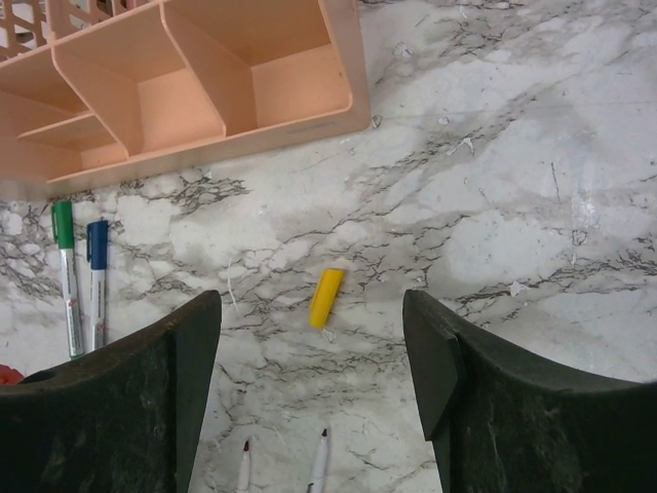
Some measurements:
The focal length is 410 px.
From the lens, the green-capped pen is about 345 millimeters away.
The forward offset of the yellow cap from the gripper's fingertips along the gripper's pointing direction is 73 millimeters.
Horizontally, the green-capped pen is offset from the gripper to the left.
